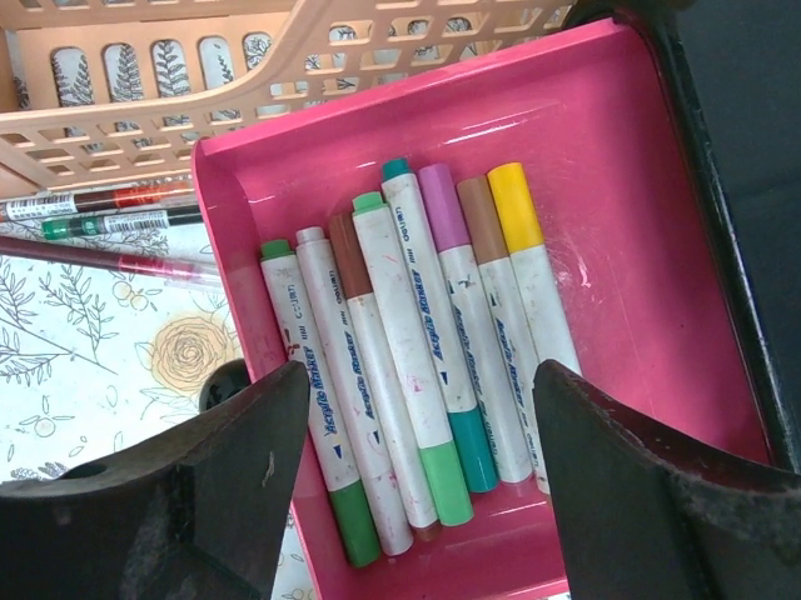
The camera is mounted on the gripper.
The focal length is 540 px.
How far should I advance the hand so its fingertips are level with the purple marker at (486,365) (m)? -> Along where the gripper points, the separation between its tips and the purple marker at (486,365) is 0.024 metres.
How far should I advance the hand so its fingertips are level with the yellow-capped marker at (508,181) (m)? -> Along where the gripper points, the separation between its tips and the yellow-capped marker at (508,181) is 0.071 metres.
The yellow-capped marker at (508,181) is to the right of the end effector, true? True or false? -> True
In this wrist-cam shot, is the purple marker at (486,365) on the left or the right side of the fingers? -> To grasp the purple marker at (486,365), the jaws have to slide right.
